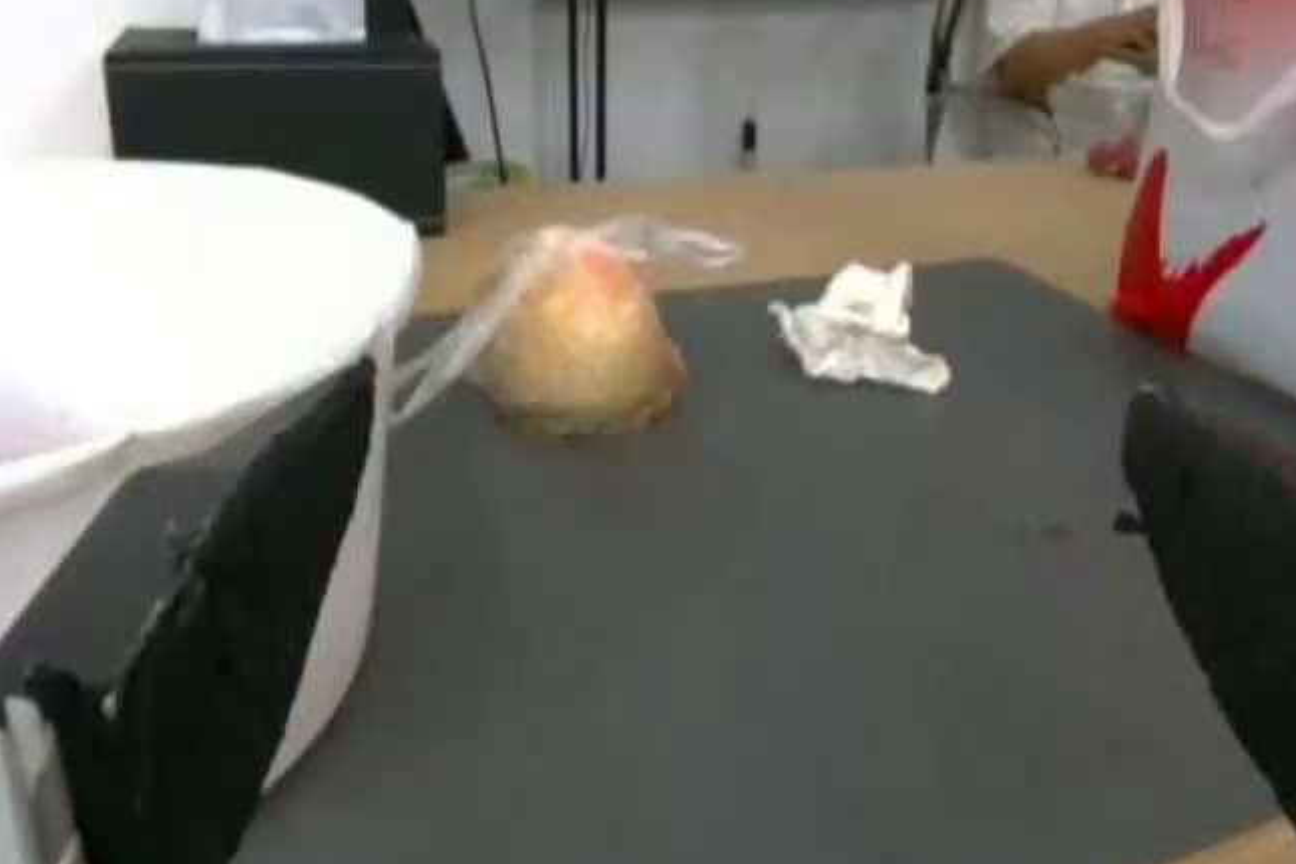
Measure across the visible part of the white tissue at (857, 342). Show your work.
True span ≈ 5.4 cm
Endpoints: (801, 365), (909, 322)
Span in pixels = √((909 - 801)² + (365 - 322)²) = 116 px
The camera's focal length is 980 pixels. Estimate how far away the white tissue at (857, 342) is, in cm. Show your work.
Depth = focal length × true span / span in pixels = 980 × 5.4 / 116 = 45.6 cm
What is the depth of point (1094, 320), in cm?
58.7
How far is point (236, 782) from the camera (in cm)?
9.5
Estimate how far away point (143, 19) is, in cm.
68.3
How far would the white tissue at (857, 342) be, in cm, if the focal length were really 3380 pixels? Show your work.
Depth = focal length × true span / span in pixels = 3380 × 5.4 / 116 = 157.3 cm
